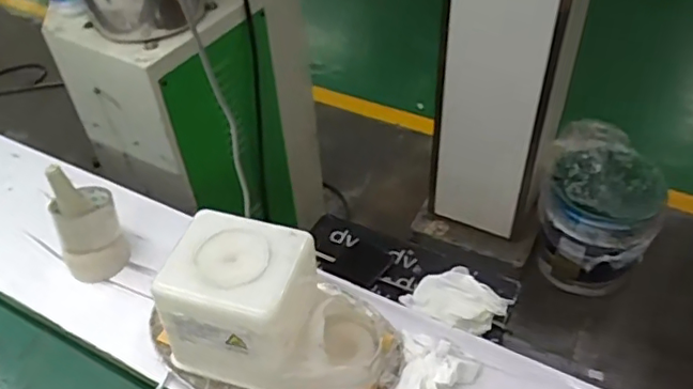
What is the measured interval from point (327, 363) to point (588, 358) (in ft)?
3.63

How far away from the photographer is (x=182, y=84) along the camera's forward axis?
1150 mm

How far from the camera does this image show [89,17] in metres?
1.24

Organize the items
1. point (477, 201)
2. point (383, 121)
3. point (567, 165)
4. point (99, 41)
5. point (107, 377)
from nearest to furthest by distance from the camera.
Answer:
point (107, 377)
point (99, 41)
point (567, 165)
point (477, 201)
point (383, 121)

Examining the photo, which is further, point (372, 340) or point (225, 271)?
point (372, 340)

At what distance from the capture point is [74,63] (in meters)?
1.26

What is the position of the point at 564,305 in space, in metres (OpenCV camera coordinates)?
(0.574, 0.292, 1.607)

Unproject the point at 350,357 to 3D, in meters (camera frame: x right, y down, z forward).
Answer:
(0.004, 0.193, 0.722)

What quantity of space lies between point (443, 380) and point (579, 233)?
93.5 centimetres

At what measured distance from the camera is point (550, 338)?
1567 millimetres

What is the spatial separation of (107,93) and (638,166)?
1268mm

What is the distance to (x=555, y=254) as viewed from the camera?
62.59 inches

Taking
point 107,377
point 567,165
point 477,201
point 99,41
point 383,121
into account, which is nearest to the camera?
point 107,377

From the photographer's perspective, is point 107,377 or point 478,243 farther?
point 478,243

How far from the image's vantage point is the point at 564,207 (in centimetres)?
151.1

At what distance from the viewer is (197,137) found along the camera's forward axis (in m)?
1.25

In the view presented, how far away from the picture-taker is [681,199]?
70.08 inches

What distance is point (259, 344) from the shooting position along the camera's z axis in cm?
66.3

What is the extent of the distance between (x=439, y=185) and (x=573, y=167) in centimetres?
37.8

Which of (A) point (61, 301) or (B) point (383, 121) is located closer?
(A) point (61, 301)

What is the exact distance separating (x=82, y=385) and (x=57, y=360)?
6.6 centimetres

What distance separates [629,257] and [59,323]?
123.3 centimetres

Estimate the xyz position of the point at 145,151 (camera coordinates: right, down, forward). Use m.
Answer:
(-0.432, -0.093, 1.313)
